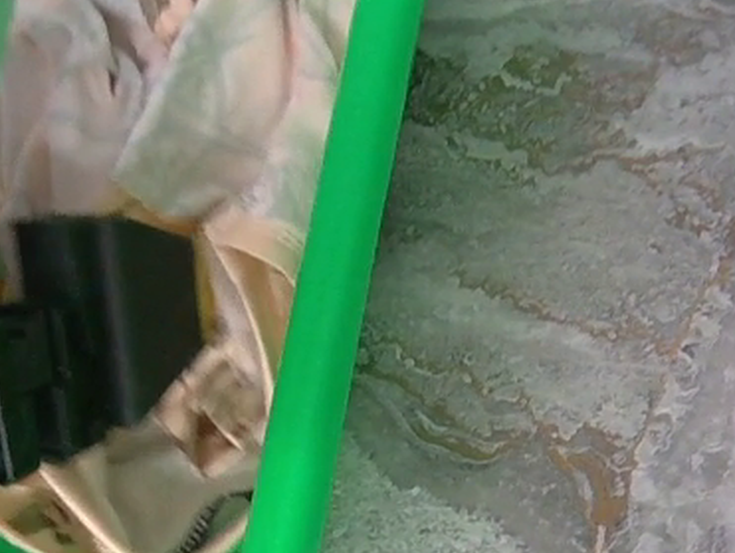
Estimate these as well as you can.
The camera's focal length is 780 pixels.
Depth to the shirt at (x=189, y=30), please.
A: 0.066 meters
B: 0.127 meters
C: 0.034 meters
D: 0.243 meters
D

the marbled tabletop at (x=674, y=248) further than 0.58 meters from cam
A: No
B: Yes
A

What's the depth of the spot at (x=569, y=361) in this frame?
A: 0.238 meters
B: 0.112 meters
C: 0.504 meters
A

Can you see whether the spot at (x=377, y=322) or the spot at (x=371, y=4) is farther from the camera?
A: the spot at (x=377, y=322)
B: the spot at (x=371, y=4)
A

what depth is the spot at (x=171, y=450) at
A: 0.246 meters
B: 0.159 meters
A

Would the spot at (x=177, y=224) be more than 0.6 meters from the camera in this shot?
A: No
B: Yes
A

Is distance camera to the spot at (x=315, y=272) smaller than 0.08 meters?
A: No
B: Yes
A

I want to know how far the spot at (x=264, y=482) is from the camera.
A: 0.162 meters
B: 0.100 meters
A

